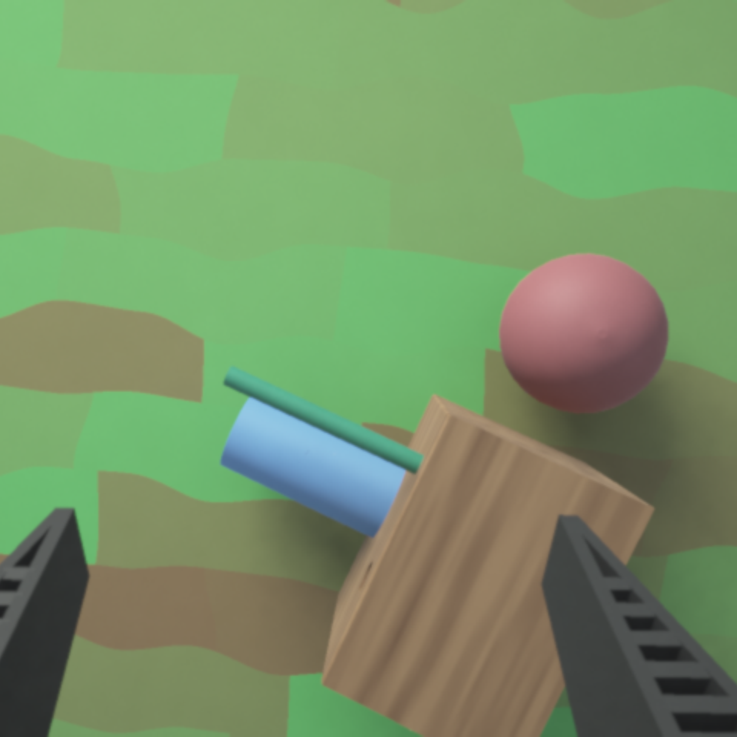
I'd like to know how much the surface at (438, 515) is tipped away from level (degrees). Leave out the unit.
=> 0
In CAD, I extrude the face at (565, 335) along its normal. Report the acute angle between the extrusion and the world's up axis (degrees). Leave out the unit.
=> 23
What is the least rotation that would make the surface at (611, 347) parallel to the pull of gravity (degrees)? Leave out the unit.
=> 80
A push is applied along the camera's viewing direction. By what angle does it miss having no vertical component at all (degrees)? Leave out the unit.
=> 87
